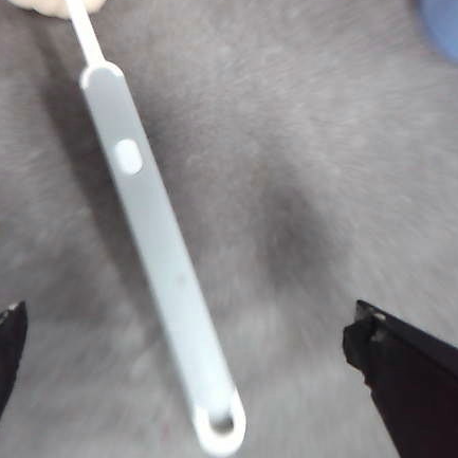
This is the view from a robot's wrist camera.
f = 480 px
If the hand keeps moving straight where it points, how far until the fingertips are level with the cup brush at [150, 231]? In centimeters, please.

7.0

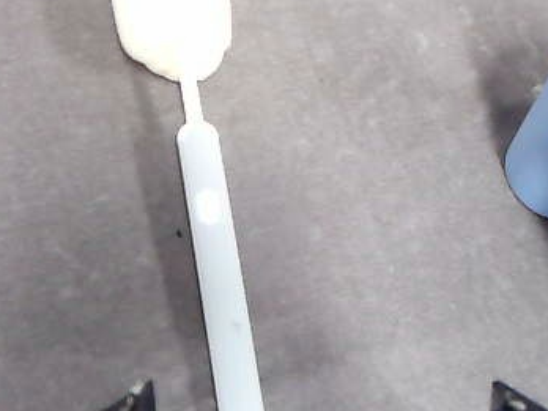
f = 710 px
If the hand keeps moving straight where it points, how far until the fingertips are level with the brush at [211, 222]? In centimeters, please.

18.4

